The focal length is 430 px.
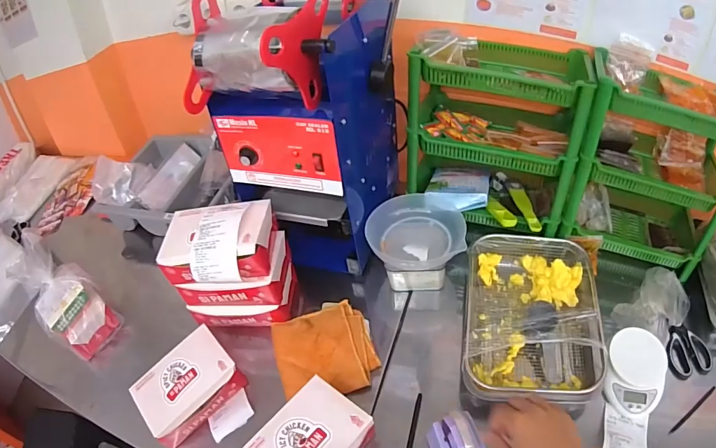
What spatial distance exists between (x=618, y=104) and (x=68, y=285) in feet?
3.39

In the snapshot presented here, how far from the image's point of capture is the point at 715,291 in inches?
23.27

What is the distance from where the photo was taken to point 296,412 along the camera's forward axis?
540 millimetres

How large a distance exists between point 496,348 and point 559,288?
153 millimetres

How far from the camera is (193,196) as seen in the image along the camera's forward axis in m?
0.91

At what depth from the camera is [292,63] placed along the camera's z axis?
18.72 inches

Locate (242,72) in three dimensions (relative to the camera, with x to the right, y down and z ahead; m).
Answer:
(-0.143, -0.182, 0.486)

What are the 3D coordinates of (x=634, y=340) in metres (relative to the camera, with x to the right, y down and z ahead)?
(0.425, 0.173, 0.553)

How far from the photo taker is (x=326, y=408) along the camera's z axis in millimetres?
538

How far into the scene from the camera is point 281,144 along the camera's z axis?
60.3 centimetres

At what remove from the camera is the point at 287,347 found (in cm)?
67.3

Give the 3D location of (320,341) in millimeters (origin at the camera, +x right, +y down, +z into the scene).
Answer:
(-62, 182, 663)

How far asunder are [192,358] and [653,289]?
0.79 m

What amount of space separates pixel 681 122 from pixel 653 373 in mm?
421

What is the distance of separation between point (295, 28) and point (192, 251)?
0.34 meters

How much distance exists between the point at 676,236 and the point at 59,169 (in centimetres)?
185.4

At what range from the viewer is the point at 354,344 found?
0.65 metres

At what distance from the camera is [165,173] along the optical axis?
960 mm
